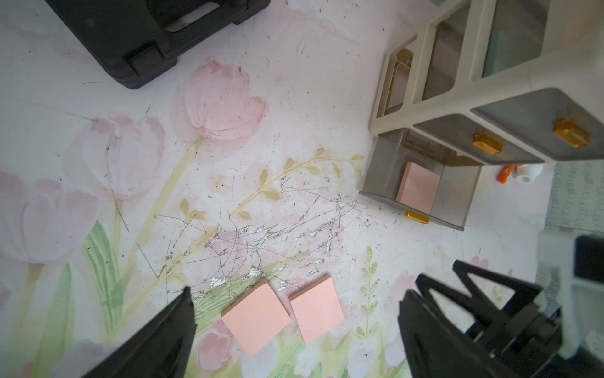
Input: How long is a straight line from the fingertips to the black case at 120,30?
A) 440 mm B) 684 mm C) 283 mm D) 1062 mm
Output: C)
